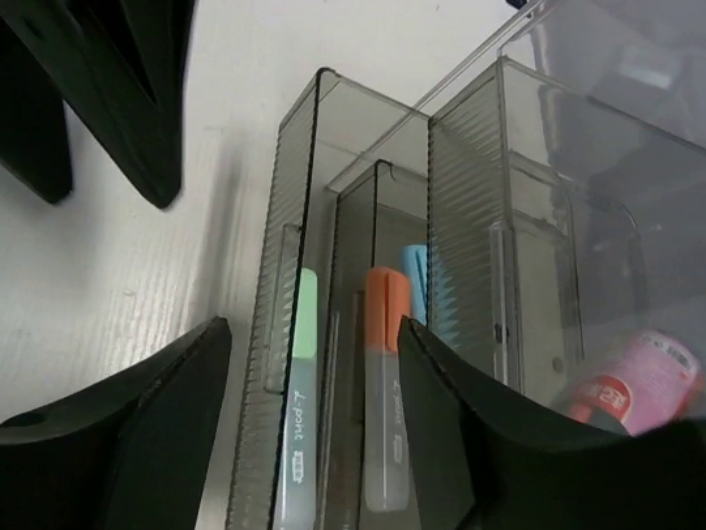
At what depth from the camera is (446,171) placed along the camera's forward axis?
24.0 centimetres

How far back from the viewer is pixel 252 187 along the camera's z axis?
32.7 centimetres

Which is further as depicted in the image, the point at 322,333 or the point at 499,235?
the point at 322,333

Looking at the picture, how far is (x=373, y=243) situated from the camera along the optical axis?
312mm

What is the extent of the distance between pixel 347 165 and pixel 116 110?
0.177 meters

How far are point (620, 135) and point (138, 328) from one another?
0.274 meters

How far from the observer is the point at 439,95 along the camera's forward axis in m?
0.263

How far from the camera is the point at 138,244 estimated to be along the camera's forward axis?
280 millimetres

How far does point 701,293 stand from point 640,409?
0.374 ft

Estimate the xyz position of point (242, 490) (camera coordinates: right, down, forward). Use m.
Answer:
(-0.042, 0.086, 0.191)

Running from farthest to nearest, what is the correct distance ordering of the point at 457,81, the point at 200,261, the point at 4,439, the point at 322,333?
the point at 322,333 > the point at 200,261 > the point at 457,81 > the point at 4,439

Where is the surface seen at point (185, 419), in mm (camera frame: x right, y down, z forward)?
(-35, 32, 105)

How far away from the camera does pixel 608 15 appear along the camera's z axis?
0.505m

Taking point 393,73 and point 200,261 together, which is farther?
point 393,73

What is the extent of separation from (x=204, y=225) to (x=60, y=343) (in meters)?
0.102

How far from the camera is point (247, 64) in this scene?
0.353m

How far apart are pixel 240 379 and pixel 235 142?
15.1 centimetres

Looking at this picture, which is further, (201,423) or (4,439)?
(201,423)

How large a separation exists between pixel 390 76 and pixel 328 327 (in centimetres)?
22.3

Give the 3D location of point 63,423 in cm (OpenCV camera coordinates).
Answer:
(-4.2, 2.3, 7.2)

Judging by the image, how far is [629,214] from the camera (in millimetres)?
319

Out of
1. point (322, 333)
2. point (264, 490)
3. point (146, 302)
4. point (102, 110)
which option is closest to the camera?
point (102, 110)

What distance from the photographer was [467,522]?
0.247 ft
